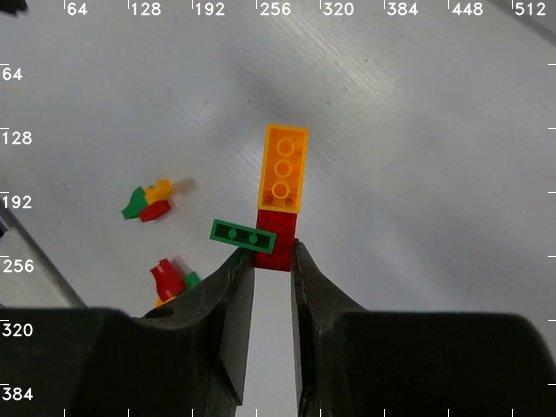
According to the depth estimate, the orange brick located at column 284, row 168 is 12.6 centimeters from the camera.
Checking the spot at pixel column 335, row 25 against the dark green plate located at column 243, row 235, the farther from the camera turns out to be the spot at pixel column 335, row 25.
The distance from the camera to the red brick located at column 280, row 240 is 13.3 centimeters.
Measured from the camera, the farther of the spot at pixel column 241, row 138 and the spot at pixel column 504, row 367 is the spot at pixel column 241, row 138.
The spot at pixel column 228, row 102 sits 27.7 centimeters from the camera.
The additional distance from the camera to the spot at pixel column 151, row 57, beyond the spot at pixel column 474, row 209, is 7.0 centimeters.
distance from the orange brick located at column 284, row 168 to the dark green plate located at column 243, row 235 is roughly 2.9 centimeters
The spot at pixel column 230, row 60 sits 27.2 centimeters from the camera.
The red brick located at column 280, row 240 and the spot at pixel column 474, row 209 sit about 15.9 centimeters from each other.
